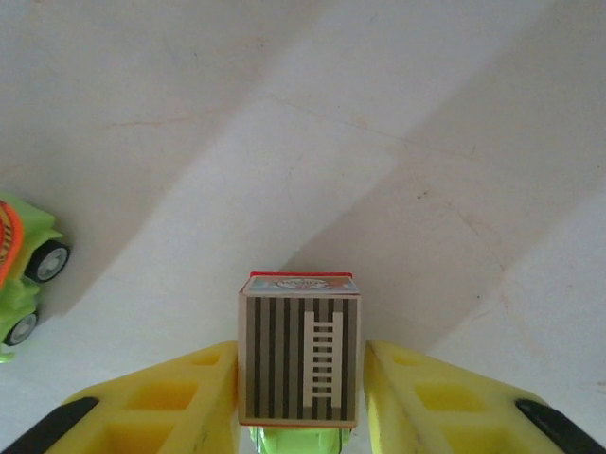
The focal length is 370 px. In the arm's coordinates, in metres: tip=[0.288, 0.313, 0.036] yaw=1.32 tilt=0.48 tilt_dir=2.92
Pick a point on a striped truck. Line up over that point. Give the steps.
Striped truck: at (300, 351)
Spot straight below the gripper: (306, 359)
Error right in the picture ≈ -0.001 m
Error up in the picture ≈ 0.007 m
Picture right, in the arm's axes = (cos(yaw), sin(yaw)) = (cos(1.32), sin(1.32)) = (0.248, 0.969)
Picture up, in the arm's axes = (-sin(yaw), cos(yaw)) = (-0.969, 0.248)
Move = error right × picture right + error up × picture up = -0.001 × (0.248, 0.969) + 0.007 × (-0.969, 0.248) = (-0.007, 0.001) m
Target = tip + move = (0.288, 0.313) + (-0.007, 0.001) = (0.281, 0.314) m
Distance to move = √((-0.007)² + 0.001²) = 0.007 m
Lined up before the move (within 0.02 m)? 0.007 < 0.02, so yes
